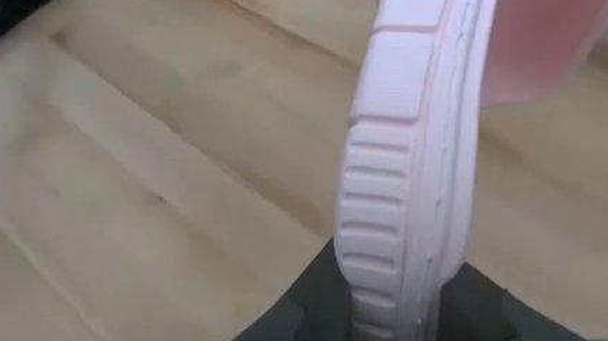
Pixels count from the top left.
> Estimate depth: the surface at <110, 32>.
I'd estimate 452 mm.
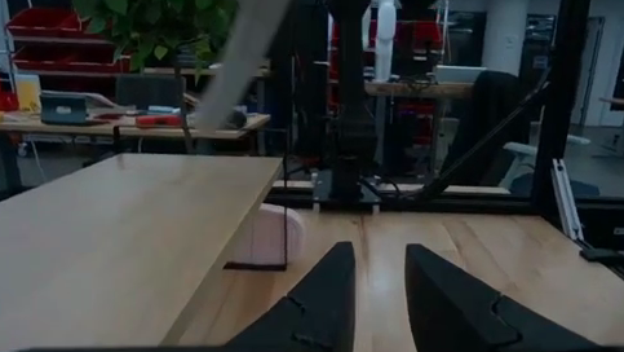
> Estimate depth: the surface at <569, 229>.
I'd estimate 686 mm.
